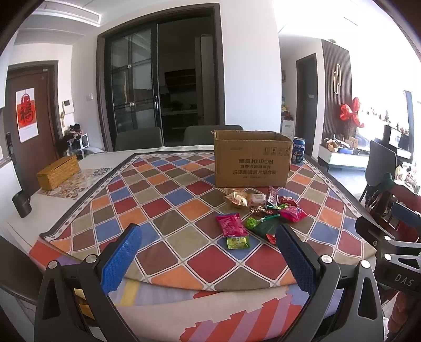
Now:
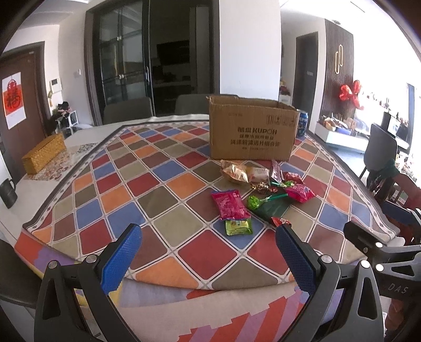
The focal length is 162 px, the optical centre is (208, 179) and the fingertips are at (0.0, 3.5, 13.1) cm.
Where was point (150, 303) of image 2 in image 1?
[162, 302]
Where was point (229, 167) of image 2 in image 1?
[231, 194]
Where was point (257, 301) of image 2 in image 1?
[253, 301]
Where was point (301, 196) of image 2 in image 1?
[293, 216]
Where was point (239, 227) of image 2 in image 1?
[238, 242]
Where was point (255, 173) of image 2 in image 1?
[253, 198]
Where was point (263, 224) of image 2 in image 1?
[259, 240]
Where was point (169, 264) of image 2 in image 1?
[179, 271]
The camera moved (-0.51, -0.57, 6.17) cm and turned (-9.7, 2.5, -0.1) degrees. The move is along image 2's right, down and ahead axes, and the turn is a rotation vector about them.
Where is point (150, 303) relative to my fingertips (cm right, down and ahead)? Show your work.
Same point in image 1: (162, 302)
Lens distortion: large, but it mostly cancels out here
With the camera's turn undone = (162, 302) rotated by (9.7, -2.5, 0.1) degrees = (159, 264)
Disparity in y = 264 - 303 = -39 px
Pixels from centre = 264 - 179 = 85 px
Depth = (focal length × move down - pixels from centre × move ahead) / disparity = (162 × (-0.57) - 85 × 6.17) / (-39) = (-92.34 - 524.45) / (-39) = -616.79 / (-39) = 15.8 cm
Right of the camera ≈ -7.7 cm
Down from the camera ≈ 16.5 cm
Offset = (right, down, depth) - fingertips = (-7.7, 16.5, 15.8) - (0.0, 3.5, 13.1) = (-7.7, 13.0, 2.7) cm
Would the fingertips close on that exact spot? no
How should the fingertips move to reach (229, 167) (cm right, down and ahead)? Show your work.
Same point in image 1: (231, 194)
Lens distortion: small
With the camera's turn undone = (231, 194) rotated by (9.7, -2.5, 0.1) degrees = (224, 167)
Disparity in x = 224 - 229 = -5 px, too small to triangulate
Estimated depth ≈ 33.4 cm
Right of the camera ≈ 4.4 cm
Down from the camera ≈ -2.3 cm
Offset = (right, down, depth) - fingertips = (4.4, -2.3, 33.4) - (0.0, 3.5, 13.1) = (4.4, -5.8, 20.3) cm
Would the fingertips close on that exact spot? no
